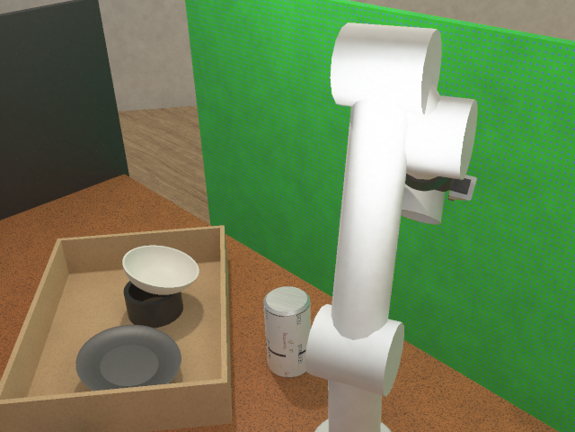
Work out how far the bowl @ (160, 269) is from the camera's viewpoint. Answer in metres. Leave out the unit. 1.097
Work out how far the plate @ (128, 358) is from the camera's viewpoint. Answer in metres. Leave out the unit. 0.953
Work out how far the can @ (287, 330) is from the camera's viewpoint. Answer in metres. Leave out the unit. 0.902
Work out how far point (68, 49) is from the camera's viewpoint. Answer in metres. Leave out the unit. 1.360
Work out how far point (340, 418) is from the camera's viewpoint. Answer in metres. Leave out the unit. 0.745
